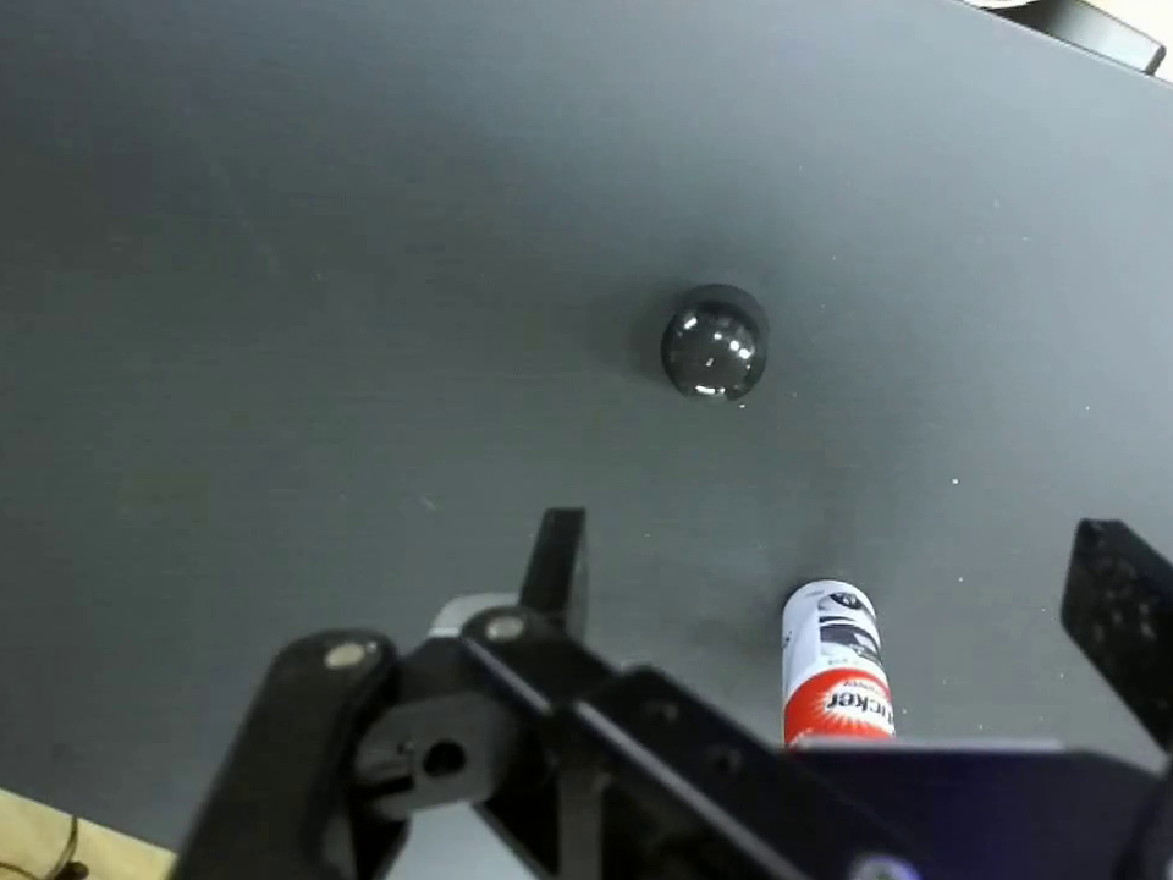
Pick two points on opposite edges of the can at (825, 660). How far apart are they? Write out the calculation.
Actual size ≈ 4.9 cm
Edge pixels: (783, 663), (880, 657)
Apparent size = √((880 − 783)² + (663 − 657)²) = 97 px
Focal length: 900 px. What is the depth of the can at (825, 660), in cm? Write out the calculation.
Distance from the camera = focal length × actual size / apparent size = 900 × 4.9 / 97 = 45.5 cm
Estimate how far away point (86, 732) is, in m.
0.623
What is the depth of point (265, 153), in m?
0.461
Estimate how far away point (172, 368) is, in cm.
51.2
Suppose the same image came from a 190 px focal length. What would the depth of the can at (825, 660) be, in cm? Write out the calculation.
Distance from the camera = focal length × actual size / apparent size = 190 × 4.9 / 97 = 9.6 cm
